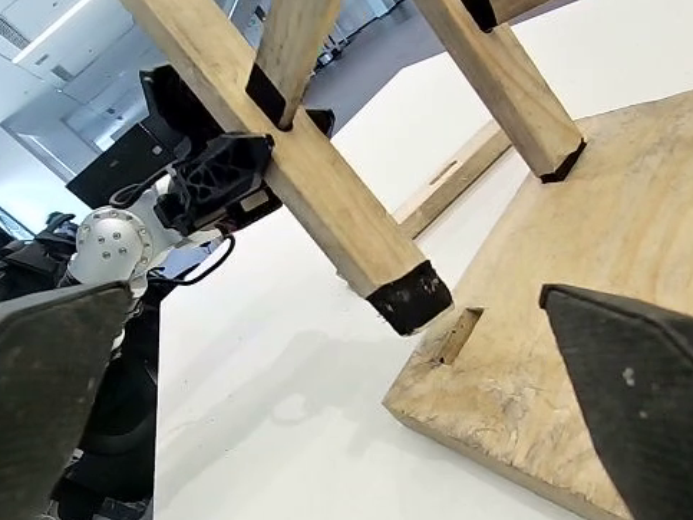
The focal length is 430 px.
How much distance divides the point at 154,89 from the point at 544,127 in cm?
23.1

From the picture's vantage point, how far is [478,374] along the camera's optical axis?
0.205m

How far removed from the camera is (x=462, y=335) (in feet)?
0.753

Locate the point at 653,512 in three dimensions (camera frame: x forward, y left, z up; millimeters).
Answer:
(64, -45, -37)

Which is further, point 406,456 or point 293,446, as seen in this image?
point 293,446

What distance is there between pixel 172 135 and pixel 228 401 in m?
0.230

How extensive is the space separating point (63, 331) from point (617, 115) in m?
0.314

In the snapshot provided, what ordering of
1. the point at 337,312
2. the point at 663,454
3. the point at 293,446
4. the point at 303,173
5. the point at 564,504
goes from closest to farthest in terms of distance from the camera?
the point at 663,454
the point at 564,504
the point at 303,173
the point at 293,446
the point at 337,312

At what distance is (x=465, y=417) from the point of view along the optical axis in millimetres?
193

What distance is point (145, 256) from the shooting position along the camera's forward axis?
0.323 metres

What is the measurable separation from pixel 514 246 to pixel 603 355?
187 millimetres

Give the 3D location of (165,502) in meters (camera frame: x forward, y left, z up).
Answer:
(0.333, 0.140, -0.188)

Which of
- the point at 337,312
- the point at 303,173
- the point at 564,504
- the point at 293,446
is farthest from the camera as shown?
the point at 337,312

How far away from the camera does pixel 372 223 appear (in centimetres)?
21.5

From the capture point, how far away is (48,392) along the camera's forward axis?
0.067m

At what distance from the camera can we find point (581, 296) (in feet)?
0.273

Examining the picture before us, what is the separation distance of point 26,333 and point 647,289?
20.7cm

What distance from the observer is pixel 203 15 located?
0.236 meters

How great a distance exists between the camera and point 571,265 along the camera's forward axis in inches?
8.50

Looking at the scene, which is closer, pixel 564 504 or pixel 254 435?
pixel 564 504

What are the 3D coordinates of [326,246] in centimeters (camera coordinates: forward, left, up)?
(21.5, 1.0, 0.7)

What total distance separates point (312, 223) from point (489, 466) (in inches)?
5.26

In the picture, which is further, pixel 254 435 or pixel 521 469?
pixel 254 435
